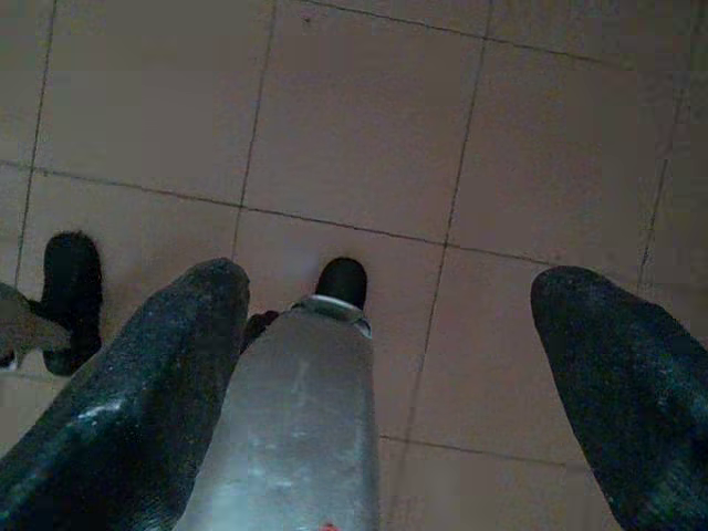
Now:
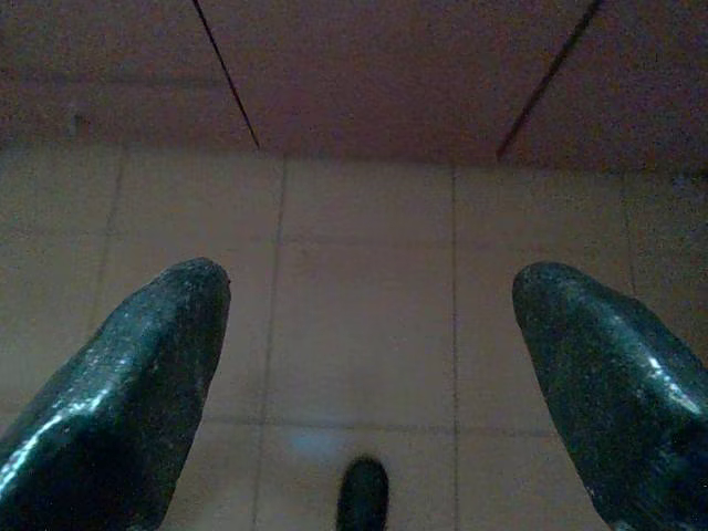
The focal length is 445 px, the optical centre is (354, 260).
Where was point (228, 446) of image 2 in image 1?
[194, 230]
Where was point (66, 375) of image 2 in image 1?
on the gripper
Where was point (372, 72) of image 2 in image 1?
out of view
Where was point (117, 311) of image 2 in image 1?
on the gripper
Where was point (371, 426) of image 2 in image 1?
[350, 226]
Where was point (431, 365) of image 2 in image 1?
[425, 170]
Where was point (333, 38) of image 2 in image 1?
out of view
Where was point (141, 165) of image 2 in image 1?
out of view
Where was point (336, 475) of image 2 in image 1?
[309, 270]
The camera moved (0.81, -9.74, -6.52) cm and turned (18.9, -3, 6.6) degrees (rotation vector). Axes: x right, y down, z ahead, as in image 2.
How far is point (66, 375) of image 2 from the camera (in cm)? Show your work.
In image 1: it moves with the camera, so can't triangulate
Depth by eye ≈ 6.0 cm
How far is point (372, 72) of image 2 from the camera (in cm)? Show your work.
In image 1: out of view, so can't triangulate
Depth by eye ≈ 52.7 cm
